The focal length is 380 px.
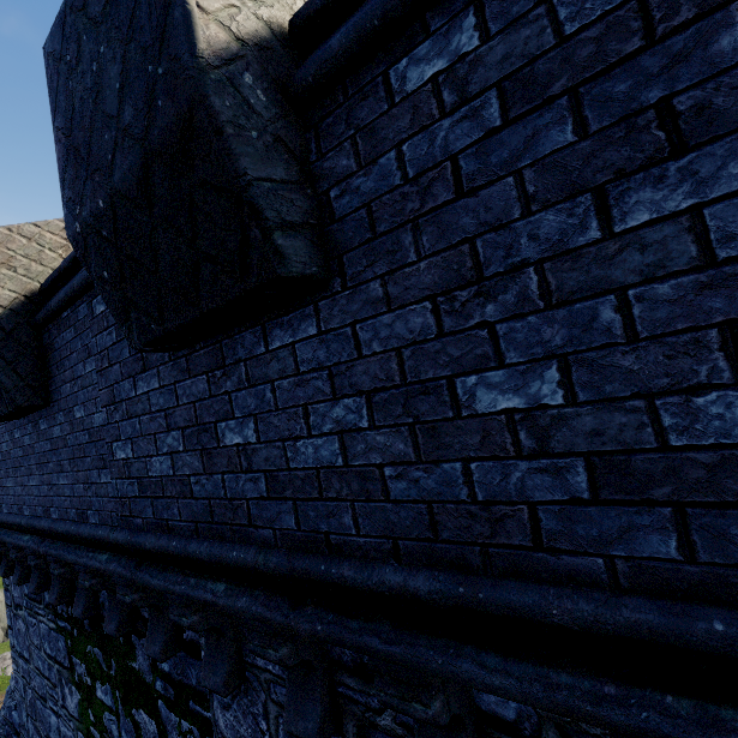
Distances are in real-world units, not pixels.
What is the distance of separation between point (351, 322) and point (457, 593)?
1.10 m

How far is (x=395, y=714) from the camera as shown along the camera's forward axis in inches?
88.8

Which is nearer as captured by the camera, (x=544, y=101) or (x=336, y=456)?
(x=544, y=101)

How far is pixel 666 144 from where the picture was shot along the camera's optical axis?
1.00 meters

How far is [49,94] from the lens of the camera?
82.8 inches

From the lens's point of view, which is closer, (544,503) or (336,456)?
(544,503)

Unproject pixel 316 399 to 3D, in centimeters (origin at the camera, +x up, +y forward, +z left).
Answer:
(-14, 178, 25)

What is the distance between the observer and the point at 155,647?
141 inches

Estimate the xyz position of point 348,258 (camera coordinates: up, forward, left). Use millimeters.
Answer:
(469, 1622, 87)

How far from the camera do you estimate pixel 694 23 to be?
96cm

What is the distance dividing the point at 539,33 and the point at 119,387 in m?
3.30

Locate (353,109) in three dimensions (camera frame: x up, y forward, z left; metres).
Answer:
(1.06, 1.56, 0.06)

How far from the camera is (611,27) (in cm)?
105

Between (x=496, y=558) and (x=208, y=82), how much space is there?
1.94 metres

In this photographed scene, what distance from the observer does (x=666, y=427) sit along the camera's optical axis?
3.42ft

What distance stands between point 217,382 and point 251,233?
107cm

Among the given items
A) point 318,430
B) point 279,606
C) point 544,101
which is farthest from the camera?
point 279,606

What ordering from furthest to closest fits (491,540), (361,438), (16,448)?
(16,448) → (361,438) → (491,540)

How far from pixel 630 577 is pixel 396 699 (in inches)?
51.0

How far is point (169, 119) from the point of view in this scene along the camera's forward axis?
1.41m

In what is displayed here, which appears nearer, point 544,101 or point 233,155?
point 544,101

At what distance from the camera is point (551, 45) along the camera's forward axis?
1137mm

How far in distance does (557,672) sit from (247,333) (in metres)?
1.92
